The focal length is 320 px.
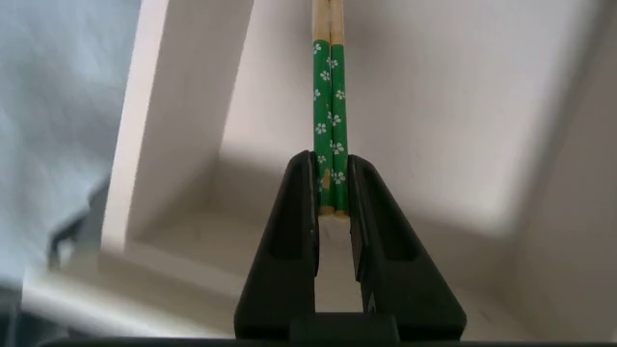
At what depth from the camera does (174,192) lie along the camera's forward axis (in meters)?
0.250

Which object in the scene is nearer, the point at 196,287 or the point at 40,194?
the point at 196,287

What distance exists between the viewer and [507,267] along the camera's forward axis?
0.986 feet

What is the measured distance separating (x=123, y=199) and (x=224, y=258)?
0.081 meters

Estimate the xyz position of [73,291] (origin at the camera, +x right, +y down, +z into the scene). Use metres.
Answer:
(-0.130, 0.066, 0.175)

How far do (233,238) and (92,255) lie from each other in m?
0.101

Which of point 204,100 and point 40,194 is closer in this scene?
point 204,100

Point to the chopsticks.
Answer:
(326, 113)

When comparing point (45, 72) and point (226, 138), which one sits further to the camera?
point (45, 72)

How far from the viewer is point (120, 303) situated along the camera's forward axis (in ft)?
0.578

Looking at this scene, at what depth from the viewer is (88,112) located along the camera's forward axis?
2.388 ft

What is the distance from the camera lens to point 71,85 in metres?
0.725

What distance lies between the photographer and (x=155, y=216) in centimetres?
23.0

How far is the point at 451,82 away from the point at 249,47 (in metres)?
0.187

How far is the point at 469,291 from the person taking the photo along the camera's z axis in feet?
1.000

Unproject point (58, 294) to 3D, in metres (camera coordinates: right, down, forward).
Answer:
(-0.137, 0.067, 0.173)

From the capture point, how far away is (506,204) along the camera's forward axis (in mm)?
302

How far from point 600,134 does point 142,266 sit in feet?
1.135
